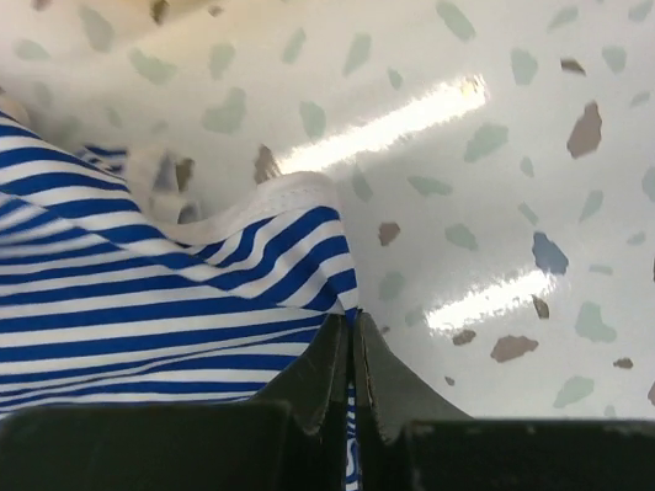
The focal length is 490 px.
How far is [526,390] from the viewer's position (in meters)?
0.212

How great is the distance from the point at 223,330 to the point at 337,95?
109mm

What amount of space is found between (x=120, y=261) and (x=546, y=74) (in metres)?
0.191

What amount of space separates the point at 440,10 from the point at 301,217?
101mm

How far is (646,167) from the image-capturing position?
196 millimetres

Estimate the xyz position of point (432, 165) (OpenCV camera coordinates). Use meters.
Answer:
(0.044, -0.034, 0.204)

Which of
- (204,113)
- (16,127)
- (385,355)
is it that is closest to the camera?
(385,355)

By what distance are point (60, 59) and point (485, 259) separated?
0.649 feet

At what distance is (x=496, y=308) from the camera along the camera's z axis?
209 millimetres

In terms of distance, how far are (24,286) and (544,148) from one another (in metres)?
0.226

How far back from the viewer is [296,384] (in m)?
0.087

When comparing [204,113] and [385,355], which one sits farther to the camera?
[204,113]

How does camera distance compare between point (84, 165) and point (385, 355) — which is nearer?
point (385, 355)

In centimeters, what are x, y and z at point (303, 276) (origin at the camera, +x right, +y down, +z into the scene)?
(-0.9, 1.2, 18.9)

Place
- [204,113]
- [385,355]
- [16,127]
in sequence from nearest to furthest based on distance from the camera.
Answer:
1. [385,355]
2. [16,127]
3. [204,113]

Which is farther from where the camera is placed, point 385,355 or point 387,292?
point 387,292

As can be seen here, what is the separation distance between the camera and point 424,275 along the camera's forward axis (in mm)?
210

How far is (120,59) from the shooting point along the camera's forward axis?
0.208 metres

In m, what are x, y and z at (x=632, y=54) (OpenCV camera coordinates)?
(0.124, -0.078, 0.191)

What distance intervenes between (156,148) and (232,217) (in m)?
0.048

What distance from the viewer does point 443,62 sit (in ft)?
0.649

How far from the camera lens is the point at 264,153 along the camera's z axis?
0.683 feet

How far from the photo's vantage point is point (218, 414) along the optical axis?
33mm
